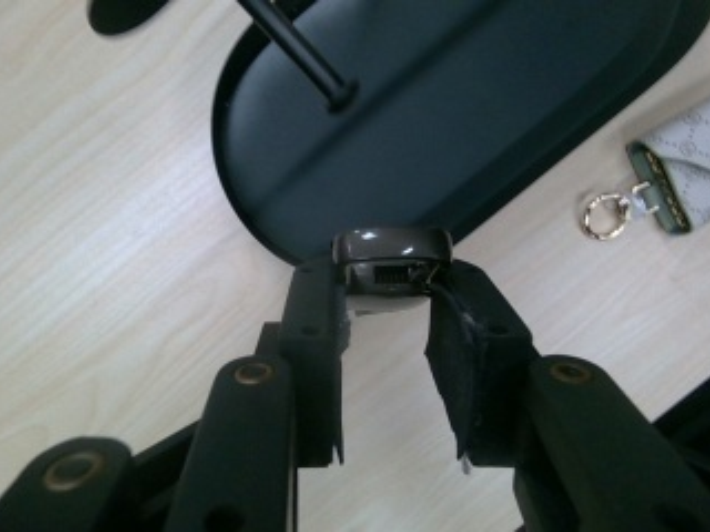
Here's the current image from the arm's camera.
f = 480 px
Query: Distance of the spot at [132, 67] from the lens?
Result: The spot at [132, 67] sits about 256 mm away.
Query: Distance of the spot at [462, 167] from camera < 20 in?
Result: Yes.
